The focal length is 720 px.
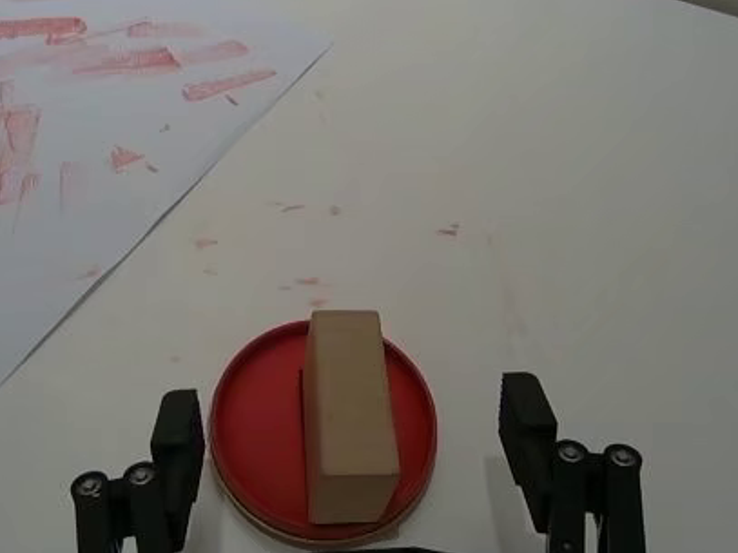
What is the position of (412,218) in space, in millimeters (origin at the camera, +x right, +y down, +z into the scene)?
(17, -23, 284)

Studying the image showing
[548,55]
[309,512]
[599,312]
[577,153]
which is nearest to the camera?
[309,512]

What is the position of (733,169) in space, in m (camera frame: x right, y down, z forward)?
(0.165, -0.049, 0.325)

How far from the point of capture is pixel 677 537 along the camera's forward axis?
0.742ft

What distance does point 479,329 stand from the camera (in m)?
0.259

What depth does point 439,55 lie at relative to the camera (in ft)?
1.123

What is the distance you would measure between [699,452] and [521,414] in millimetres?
109

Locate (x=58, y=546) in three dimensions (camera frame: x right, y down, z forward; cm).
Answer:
(-8.6, 7.4, 19.8)

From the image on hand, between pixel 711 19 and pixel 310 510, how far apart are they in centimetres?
35.1

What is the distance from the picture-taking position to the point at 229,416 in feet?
0.711

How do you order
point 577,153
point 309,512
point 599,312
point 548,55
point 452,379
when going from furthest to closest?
point 548,55
point 577,153
point 599,312
point 452,379
point 309,512

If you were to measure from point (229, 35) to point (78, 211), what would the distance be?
4.69 inches

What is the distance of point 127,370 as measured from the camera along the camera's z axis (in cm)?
23.0

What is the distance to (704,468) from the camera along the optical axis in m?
0.241

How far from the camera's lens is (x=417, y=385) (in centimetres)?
23.2

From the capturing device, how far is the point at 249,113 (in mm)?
303

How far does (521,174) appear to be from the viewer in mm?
306

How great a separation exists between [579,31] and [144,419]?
0.288 m

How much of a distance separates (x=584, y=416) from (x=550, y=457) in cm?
9.0

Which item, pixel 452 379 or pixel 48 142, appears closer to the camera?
pixel 452 379

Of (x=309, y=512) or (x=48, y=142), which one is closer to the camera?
(x=309, y=512)

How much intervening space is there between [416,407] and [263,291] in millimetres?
69

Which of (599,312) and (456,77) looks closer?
(599,312)
